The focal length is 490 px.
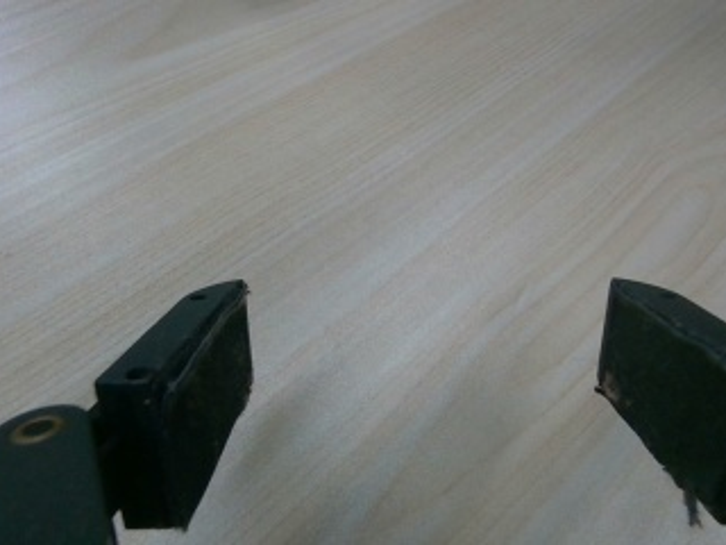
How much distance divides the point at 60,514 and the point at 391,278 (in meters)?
0.10

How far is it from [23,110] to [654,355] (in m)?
0.20

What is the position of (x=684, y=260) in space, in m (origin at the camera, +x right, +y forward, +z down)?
(0.101, 0.149, -0.004)

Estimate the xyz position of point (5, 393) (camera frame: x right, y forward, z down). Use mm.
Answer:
(-85, 121, 29)

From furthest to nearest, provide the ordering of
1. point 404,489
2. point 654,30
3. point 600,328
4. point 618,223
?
1. point 654,30
2. point 618,223
3. point 600,328
4. point 404,489

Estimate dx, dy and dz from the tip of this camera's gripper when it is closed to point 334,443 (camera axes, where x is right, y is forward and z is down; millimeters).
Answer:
(-22, 4, 33)

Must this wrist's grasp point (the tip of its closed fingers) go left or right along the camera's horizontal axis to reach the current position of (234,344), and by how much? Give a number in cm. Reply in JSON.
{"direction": "left", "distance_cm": 3.8}

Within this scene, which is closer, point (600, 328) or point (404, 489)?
point (404, 489)

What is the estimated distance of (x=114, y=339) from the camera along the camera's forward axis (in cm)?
12.9

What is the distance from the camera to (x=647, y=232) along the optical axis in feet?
0.51

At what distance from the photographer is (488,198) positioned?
158 mm

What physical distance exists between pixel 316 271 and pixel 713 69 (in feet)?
0.64

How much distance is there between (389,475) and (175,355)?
0.07 metres

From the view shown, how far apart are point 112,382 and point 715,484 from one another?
8.3 cm

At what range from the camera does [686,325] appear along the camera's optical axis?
0.07m

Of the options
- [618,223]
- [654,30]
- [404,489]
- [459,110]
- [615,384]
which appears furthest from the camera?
[654,30]

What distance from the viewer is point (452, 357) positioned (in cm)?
13.0

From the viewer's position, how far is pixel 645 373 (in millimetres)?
82

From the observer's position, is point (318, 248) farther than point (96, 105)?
No

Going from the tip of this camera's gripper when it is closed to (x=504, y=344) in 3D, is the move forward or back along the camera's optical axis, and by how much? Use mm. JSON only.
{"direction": "forward", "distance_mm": 19}

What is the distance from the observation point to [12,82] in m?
0.18

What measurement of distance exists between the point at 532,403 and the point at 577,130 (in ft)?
0.35

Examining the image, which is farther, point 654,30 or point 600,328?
point 654,30

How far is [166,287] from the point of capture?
13.7cm

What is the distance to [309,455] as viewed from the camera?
11.6cm

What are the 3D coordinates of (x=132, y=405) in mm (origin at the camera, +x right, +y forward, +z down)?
(-28, 62, 16)

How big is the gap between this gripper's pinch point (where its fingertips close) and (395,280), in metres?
0.03
